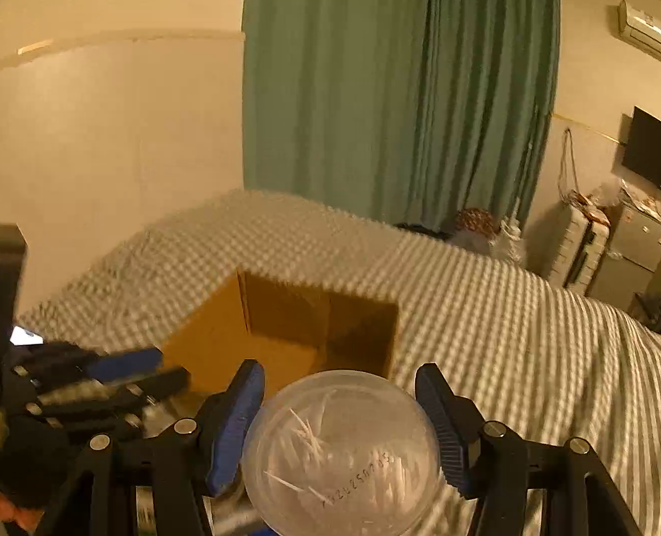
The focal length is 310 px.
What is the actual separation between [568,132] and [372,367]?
2023 millimetres

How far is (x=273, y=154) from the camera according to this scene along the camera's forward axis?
99.2 cm

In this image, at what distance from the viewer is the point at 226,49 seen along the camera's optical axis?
0.630 meters

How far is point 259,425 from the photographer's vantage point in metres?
0.084

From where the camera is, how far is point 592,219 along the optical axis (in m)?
1.209

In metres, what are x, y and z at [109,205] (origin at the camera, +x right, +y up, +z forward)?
(-0.474, 0.142, 0.533)

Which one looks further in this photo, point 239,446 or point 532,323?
point 532,323

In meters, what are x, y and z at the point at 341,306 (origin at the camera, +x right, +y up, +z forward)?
(0.013, -0.047, 0.373)

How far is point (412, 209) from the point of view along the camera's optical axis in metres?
2.268

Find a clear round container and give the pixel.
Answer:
(341, 466)

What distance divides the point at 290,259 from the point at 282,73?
2.278ft

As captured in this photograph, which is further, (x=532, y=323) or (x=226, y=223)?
(x=226, y=223)

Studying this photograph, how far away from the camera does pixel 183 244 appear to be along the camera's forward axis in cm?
54.8

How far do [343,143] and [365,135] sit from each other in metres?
0.189

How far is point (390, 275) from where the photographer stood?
1.786 ft

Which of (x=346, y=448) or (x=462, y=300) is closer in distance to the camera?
(x=346, y=448)

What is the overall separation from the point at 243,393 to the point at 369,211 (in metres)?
1.680

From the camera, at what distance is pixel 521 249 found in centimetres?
139.0
